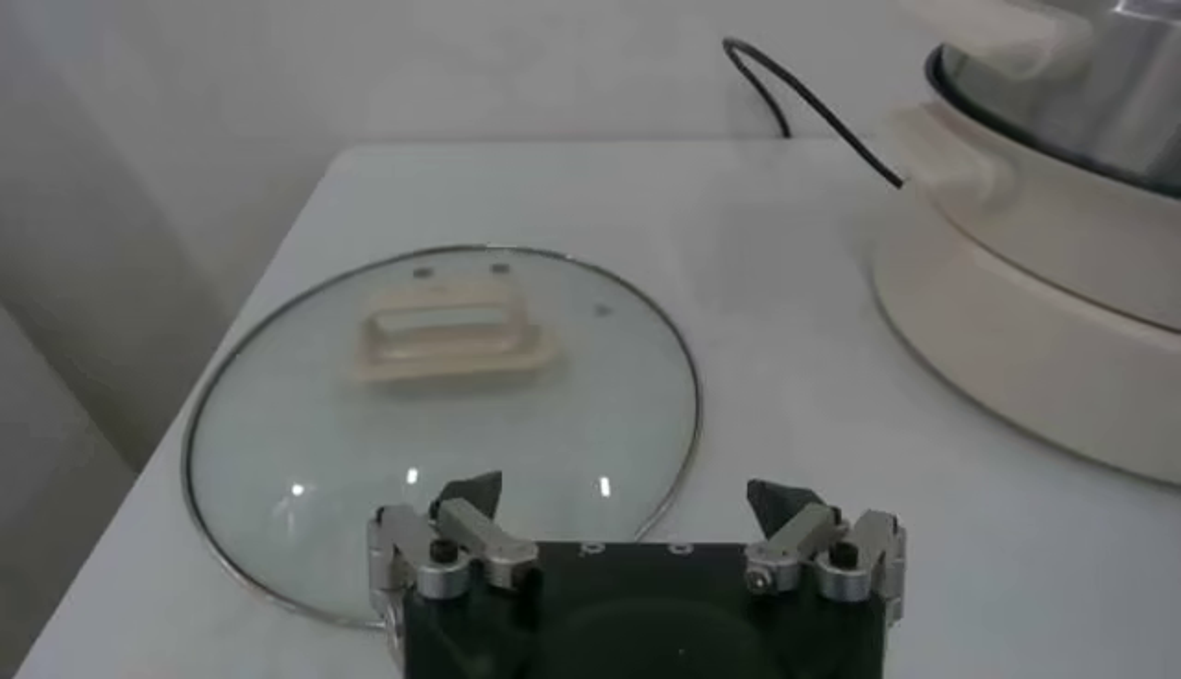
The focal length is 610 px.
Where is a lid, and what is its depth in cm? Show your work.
Pixel: (477, 358)
Edges: (189, 506), (682, 341)
Size in pixels = sqrt((682 - 189)^2 + (506 - 341)^2) = 520 px
Real size ≈ 27.9 cm
Depth = focal length * real size / size in pixels = 610 * 27.9 / 520 = 32.7 cm
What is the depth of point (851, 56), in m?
0.578
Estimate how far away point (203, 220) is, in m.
0.643
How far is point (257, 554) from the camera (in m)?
0.270
